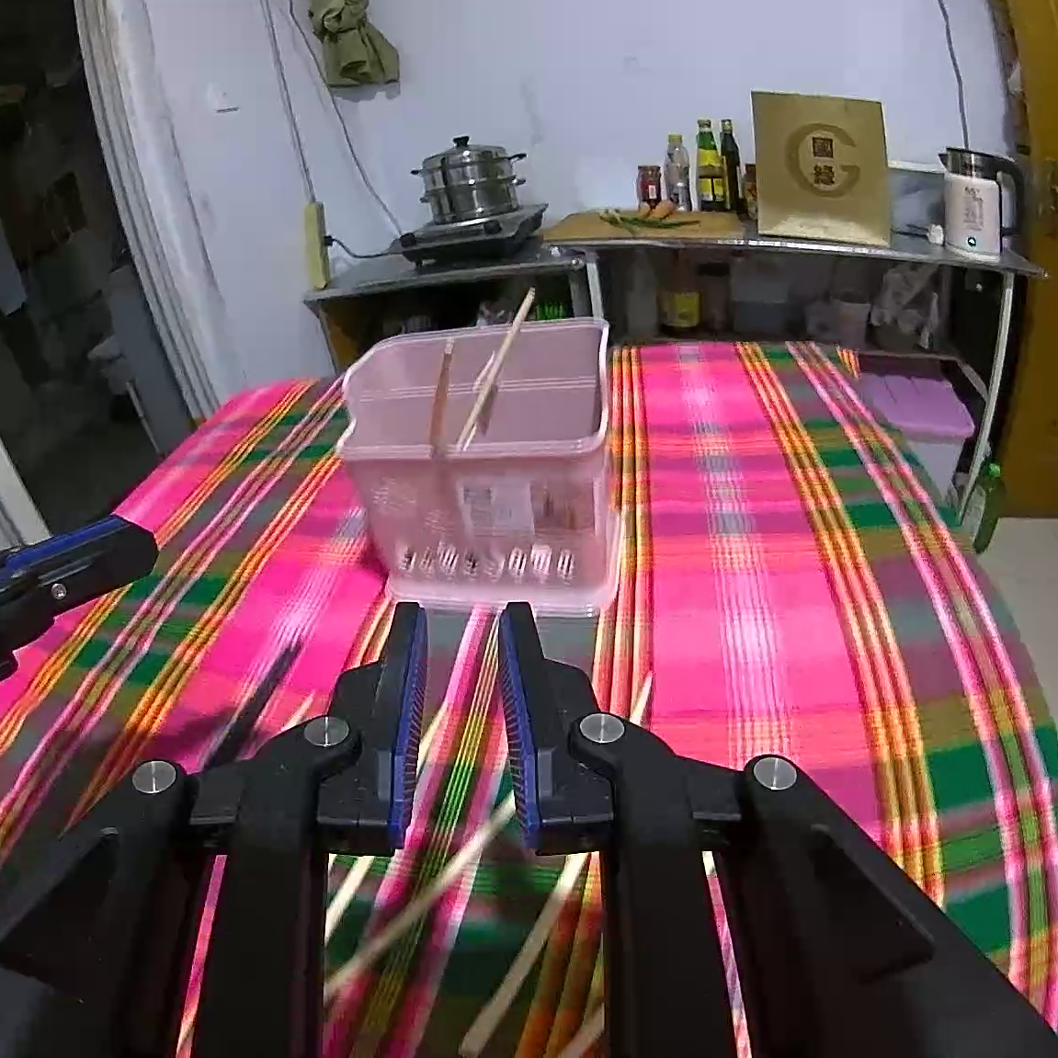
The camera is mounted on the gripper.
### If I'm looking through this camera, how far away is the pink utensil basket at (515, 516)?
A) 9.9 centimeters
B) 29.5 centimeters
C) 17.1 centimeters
B

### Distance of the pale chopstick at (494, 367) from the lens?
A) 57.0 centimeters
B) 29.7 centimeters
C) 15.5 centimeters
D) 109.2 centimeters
B

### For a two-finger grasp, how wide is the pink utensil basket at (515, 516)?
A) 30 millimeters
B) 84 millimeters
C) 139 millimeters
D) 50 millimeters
C

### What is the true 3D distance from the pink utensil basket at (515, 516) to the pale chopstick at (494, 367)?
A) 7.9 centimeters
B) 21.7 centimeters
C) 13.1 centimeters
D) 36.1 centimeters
A

